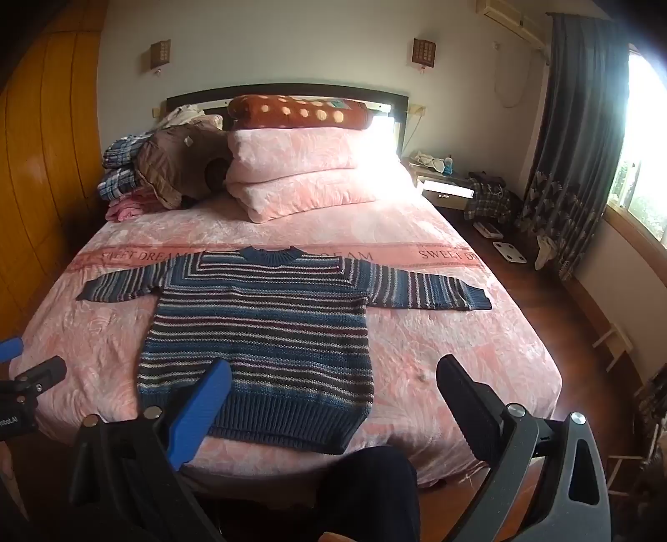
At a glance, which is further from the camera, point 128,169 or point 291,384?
point 128,169

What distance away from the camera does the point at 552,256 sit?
5.354 ft

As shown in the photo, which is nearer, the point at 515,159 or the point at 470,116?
the point at 470,116

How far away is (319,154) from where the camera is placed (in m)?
0.865

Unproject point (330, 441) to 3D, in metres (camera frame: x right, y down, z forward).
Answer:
(-0.004, 0.245, 0.346)

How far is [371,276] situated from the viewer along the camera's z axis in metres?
0.697

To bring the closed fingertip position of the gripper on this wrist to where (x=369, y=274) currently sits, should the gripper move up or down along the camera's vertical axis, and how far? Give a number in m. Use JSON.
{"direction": "up", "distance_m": 0.062}

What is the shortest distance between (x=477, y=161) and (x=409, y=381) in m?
2.463

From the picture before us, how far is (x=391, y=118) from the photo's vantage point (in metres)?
1.634

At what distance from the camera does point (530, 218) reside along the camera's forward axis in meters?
2.000

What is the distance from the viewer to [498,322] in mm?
621

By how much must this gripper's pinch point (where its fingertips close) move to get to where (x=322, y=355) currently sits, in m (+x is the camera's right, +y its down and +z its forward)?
(-0.023, 0.105, 0.367)

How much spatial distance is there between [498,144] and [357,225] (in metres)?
2.211

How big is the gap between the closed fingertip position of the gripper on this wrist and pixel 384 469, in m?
0.308

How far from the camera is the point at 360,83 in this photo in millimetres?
1543

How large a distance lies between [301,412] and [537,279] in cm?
217.4

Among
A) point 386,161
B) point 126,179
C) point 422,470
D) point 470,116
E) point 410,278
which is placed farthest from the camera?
point 470,116

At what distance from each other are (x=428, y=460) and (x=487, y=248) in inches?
78.36

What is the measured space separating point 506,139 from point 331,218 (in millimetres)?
2351

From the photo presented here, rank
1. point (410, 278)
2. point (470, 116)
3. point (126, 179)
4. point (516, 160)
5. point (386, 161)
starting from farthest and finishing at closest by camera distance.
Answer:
point (516, 160) → point (470, 116) → point (386, 161) → point (126, 179) → point (410, 278)

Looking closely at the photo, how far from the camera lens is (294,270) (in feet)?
2.286

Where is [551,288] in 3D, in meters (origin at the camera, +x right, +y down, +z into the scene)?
(1.842, 0.038, 1.581)

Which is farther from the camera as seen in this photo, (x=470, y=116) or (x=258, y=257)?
(x=470, y=116)

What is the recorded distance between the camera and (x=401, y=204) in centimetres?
115.8

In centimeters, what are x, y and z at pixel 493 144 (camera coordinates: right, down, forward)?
(161.1, -140.3, 192.1)

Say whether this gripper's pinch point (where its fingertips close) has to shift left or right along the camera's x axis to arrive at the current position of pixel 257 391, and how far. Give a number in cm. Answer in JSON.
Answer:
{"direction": "left", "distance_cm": 13.7}

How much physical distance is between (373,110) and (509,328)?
1791mm
